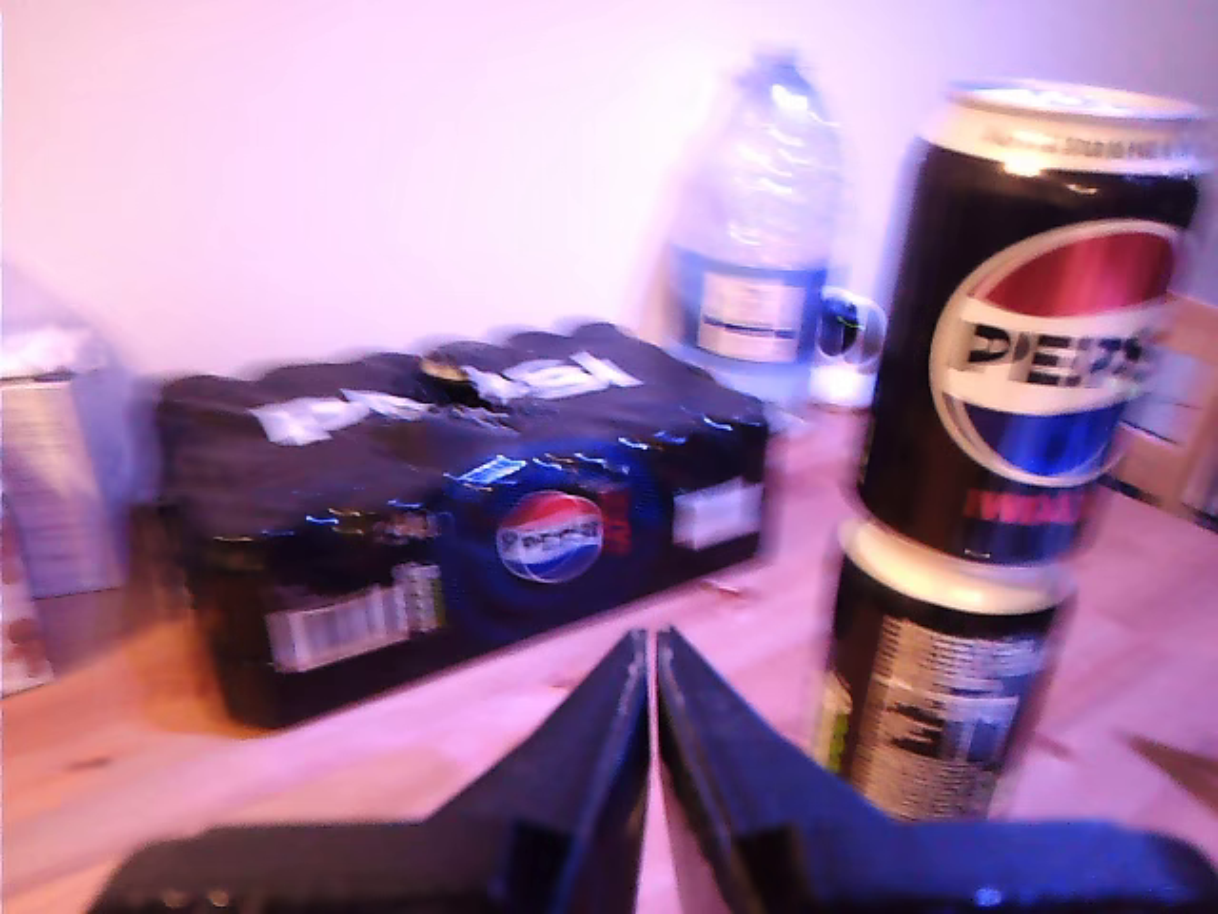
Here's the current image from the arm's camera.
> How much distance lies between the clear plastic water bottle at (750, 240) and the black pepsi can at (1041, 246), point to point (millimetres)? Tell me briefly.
Just about 582 mm.
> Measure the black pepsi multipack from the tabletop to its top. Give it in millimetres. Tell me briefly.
I'd say 122 mm.
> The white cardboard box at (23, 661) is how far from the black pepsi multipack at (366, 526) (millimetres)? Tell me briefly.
My estimate is 214 mm.
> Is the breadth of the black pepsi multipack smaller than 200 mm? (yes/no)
no
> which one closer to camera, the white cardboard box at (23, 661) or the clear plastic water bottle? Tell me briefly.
The nearer one is the white cardboard box.
